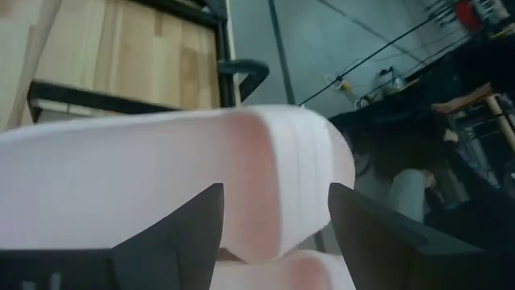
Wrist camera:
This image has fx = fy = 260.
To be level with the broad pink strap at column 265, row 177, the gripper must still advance 4 centimeters.
